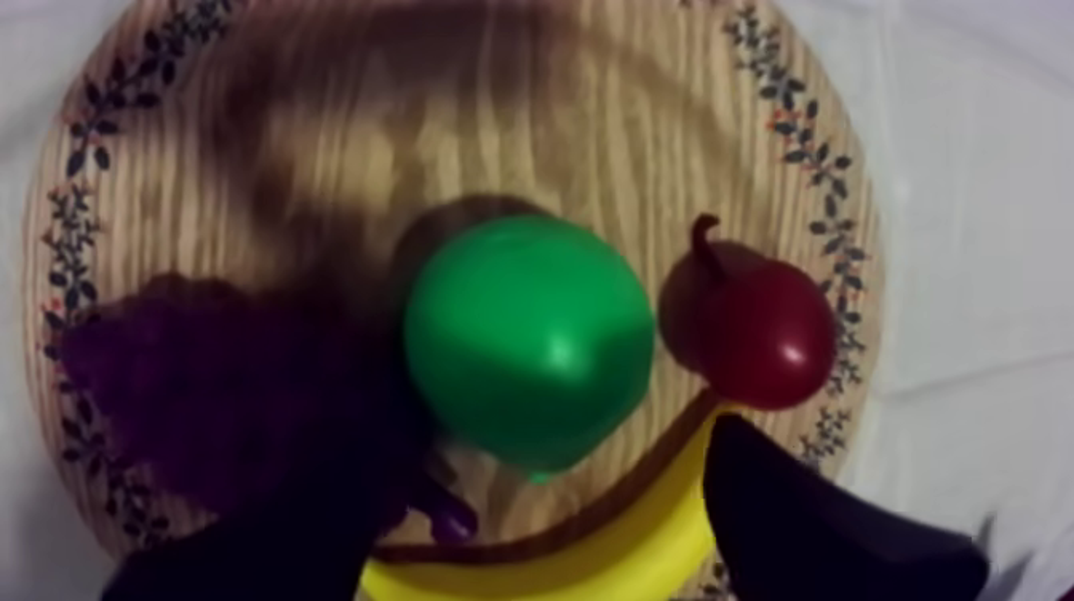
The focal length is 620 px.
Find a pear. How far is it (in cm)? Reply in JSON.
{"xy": [526, 344], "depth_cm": 14.7}
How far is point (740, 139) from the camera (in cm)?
20.8
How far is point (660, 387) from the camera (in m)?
0.227
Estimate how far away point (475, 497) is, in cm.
21.7
